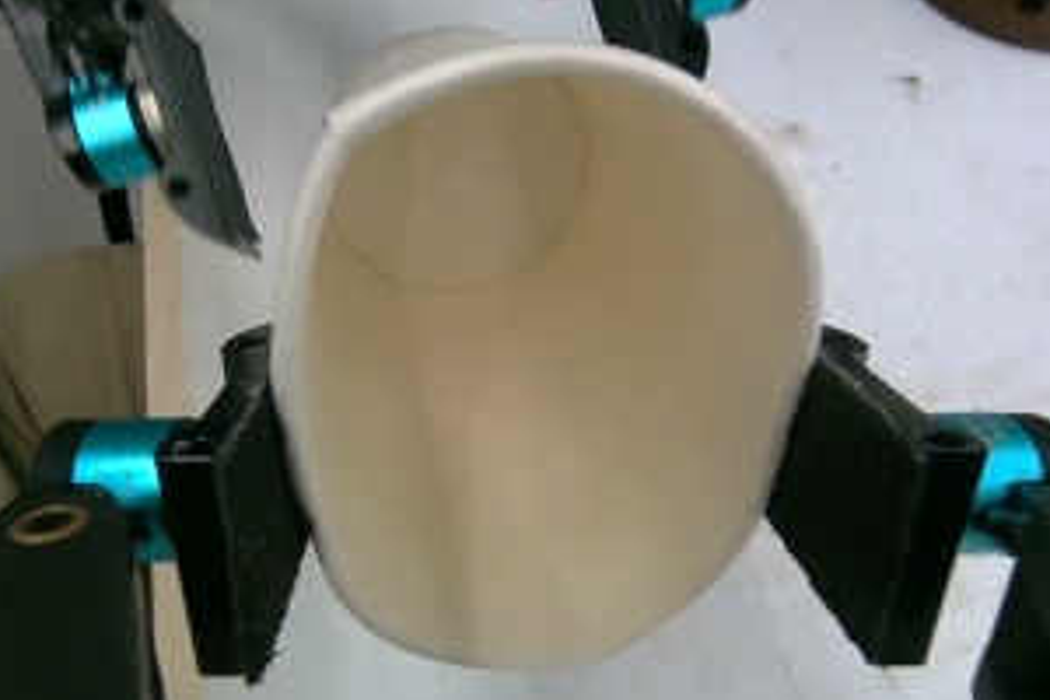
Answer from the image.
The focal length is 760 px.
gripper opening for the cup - 6.4 cm
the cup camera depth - 13.7 cm
